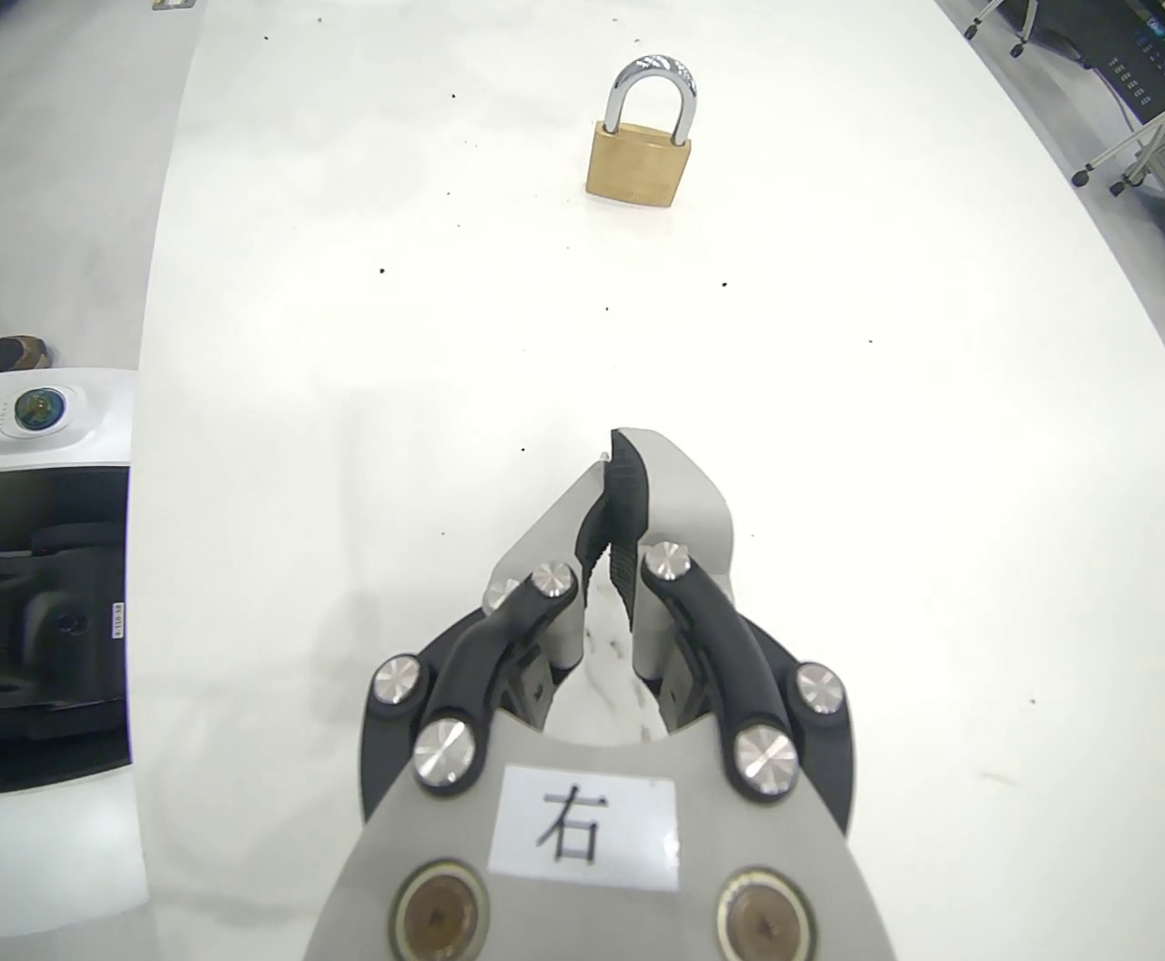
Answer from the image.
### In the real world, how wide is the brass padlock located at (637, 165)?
around 4.1 cm

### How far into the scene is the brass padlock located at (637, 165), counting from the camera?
around 20.5 cm

